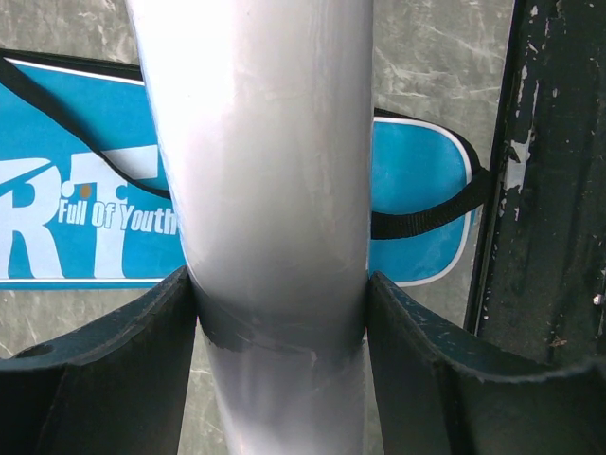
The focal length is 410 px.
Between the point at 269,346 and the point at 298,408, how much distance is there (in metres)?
0.027

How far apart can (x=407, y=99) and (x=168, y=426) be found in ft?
0.773

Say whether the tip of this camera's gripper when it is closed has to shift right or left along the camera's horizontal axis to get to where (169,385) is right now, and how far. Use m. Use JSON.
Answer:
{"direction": "left", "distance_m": 0.030}

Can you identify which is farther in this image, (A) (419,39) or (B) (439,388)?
(A) (419,39)

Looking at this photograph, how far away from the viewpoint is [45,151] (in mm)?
336

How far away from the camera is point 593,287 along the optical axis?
0.235 meters

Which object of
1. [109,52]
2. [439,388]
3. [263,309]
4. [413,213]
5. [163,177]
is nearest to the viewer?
[439,388]

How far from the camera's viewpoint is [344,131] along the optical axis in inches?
3.93

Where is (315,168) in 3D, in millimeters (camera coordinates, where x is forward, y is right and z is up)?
(99, 3, 14)

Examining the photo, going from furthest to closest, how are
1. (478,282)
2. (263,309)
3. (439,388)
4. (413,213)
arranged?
(478,282), (413,213), (263,309), (439,388)

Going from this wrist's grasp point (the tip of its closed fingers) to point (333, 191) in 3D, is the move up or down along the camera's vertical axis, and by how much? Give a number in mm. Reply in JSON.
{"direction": "up", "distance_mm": 28}

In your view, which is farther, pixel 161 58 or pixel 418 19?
pixel 418 19

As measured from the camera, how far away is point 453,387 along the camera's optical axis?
6.6 centimetres

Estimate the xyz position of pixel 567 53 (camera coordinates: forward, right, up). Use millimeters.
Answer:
(243, 159, 104)

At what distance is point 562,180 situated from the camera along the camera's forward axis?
0.794ft

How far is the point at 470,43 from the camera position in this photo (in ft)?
0.851

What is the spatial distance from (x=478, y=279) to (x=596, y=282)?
0.208 ft

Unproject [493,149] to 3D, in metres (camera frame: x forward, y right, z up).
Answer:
(0.254, 0.119, 0.049)

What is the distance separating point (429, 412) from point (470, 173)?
0.617 feet

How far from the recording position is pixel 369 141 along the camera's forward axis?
11.1 cm

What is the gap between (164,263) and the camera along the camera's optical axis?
29.6cm

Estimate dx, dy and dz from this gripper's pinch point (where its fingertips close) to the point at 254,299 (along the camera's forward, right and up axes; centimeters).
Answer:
(-3.6, -0.7, -0.1)

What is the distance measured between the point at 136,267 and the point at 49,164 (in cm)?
12.2

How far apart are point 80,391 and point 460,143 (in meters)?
0.229

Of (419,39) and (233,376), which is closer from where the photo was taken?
(233,376)

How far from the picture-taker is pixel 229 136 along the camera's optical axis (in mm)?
95

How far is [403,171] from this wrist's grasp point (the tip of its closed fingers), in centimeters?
13.2
